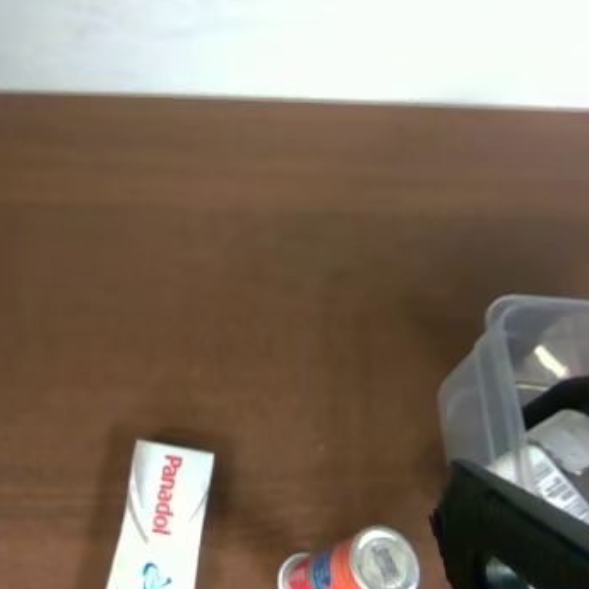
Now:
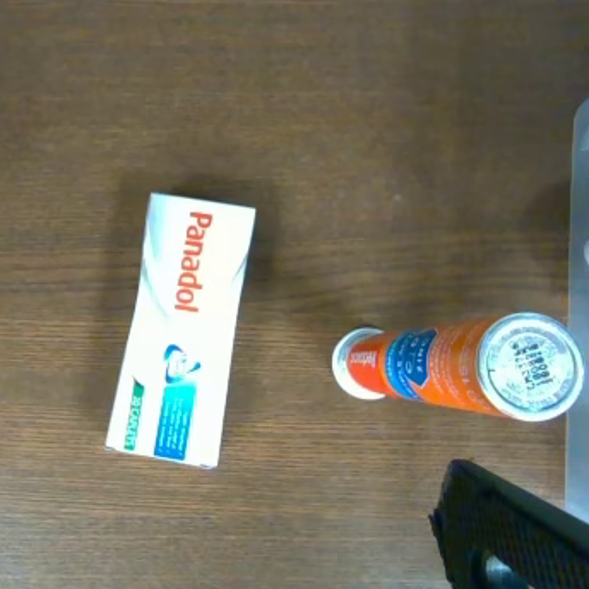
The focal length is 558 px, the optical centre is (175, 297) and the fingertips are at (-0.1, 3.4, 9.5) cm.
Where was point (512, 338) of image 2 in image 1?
[371, 544]
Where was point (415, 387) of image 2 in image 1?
out of view
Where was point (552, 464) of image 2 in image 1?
out of view
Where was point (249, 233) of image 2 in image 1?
[209, 473]
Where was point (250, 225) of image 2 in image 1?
[211, 466]
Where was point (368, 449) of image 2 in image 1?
out of view
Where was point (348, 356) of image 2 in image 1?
[288, 577]
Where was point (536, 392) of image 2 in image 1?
[390, 583]
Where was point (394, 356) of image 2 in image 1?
[314, 568]
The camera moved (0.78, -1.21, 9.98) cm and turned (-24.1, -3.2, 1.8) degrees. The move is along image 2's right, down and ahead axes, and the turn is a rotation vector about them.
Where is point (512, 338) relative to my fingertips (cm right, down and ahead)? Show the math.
Same point in image 1: (371, 544)
Lens distortion: small
Corrected for the turn = (371, 544) rotated by (24.1, 3.2, -1.8) degrees = (392, 291)
Parallax in x = 392 − 512 = -120 px
Pixels from centre = 392 − 175 = 217 px
Depth = (focal length × move right − pixels from centre × move ahead) ÷ parallax = (558 × 0.78 − 217 × 9.98) ÷ (-120) = (435.24 − 2165.66) ÷ (-120) = -1730.42 ÷ (-120) = 14.4 cm
Right of the camera = (x − centre x) × depth ÷ focal length = (512 − 175) × 14.4 ÷ 558 = 8.7 cm
Down from the camera = (y − centre y) × depth ÷ focal length = (338 − 297) × 14.4 ÷ 558 = 1.1 cm
Offset = (right, down, depth) − fingertips = (8.7, 1.1, 14.4) − (-0.1, 3.4, 9.5) = (8.8, -2.3, 4.9) cm
Between the fingers? no
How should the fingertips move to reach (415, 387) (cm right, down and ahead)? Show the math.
Same point in image 1: out of view, so can't triangulate
Depth ≈ 18.6 cm
Right of the camera = (x − centre x) × depth ÷ focal length = (415 − 175) × 18.6 ÷ 558 = 8.0 cm
Down from the camera = (y − centre y) × depth ÷ focal length = (387 − 297) × 18.6 ÷ 558 = 3.0 cm
Offset = (right, down, depth) − fingertips = (8.0, 3.0, 18.6) − (-0.1, 3.4, 9.5) = (8.1, -0.4, 9.1) cm
Between the fingers? no
